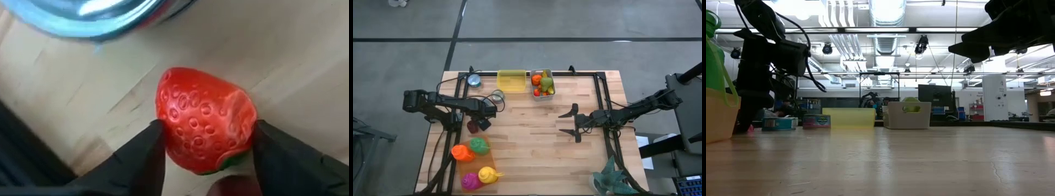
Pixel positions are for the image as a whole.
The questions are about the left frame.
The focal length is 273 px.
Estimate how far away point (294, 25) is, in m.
0.097
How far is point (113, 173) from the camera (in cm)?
6.4
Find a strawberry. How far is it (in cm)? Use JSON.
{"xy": [205, 131], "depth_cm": 9.7}
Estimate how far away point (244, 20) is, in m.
0.101
